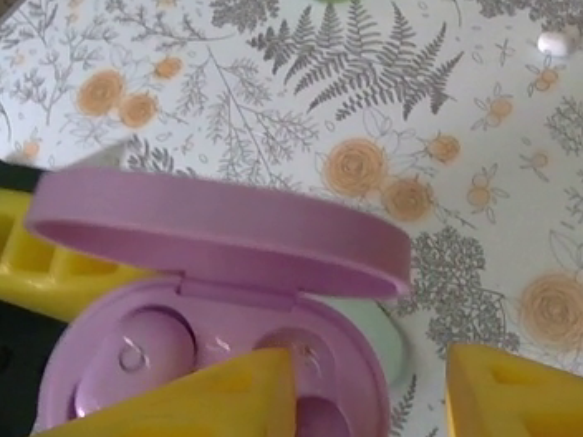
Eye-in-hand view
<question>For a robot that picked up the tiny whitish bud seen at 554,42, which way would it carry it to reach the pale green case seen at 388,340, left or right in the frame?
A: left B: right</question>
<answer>A: left</answer>
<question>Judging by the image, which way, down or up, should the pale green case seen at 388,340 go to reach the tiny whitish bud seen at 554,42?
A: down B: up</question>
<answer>B: up</answer>
